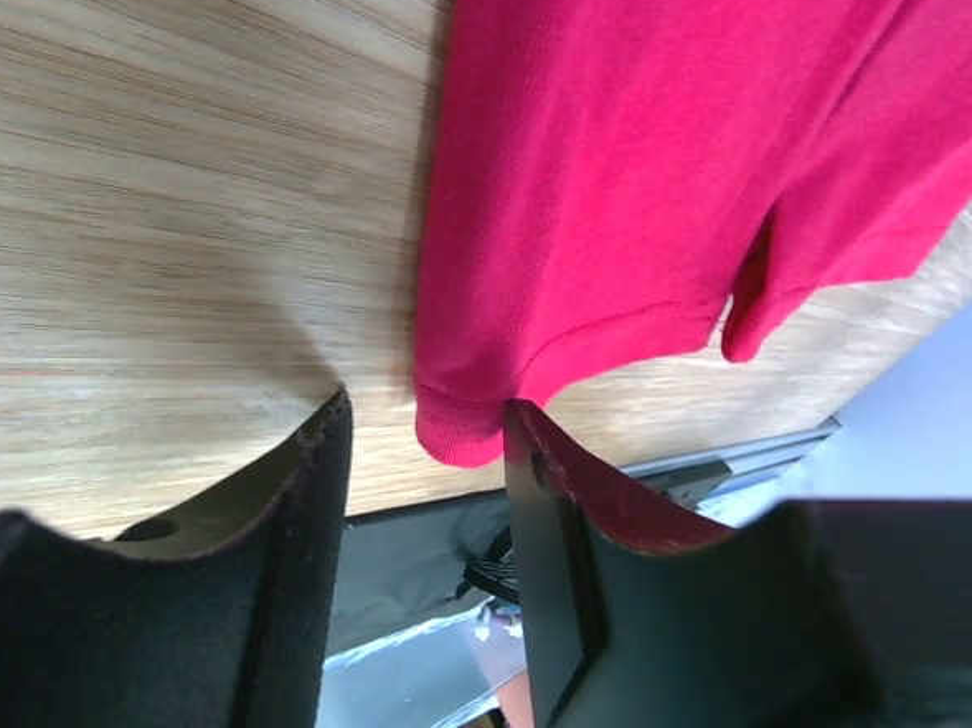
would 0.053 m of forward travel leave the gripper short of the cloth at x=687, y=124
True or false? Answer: False.
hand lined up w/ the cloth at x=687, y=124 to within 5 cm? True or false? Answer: False.
